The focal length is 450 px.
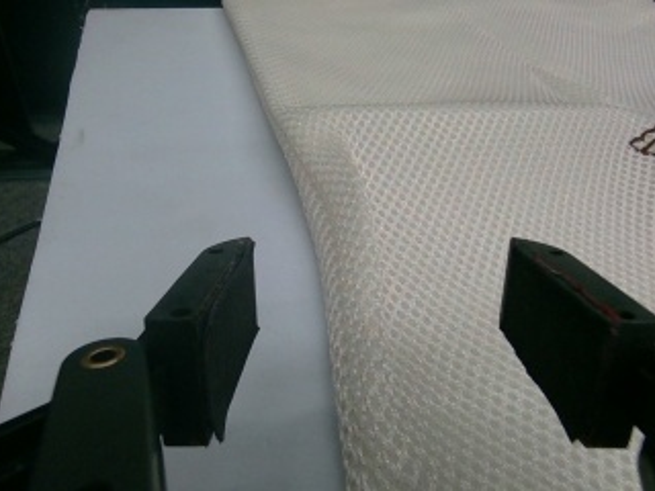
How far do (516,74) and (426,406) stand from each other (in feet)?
0.781

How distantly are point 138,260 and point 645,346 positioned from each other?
14.9 centimetres

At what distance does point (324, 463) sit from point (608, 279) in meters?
0.127

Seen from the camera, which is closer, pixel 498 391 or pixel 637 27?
pixel 498 391

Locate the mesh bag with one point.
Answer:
(475, 236)

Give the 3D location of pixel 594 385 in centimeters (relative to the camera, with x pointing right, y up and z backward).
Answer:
(4.3, -2.2, -7.0)

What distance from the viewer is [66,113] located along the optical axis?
22.0 cm

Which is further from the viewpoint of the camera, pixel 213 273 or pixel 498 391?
pixel 498 391

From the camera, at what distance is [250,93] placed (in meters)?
0.244

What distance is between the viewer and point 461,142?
0.715 feet

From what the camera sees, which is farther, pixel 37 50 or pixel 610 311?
pixel 37 50

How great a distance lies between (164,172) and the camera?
0.634 feet

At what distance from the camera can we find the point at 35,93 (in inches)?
41.92

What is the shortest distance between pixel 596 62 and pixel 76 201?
331 mm

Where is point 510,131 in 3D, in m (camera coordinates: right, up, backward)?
(0.094, 0.058, -0.225)

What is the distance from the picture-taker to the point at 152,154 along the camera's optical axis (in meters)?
0.201

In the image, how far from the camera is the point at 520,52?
0.306 metres

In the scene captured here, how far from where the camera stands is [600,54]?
31.4 centimetres
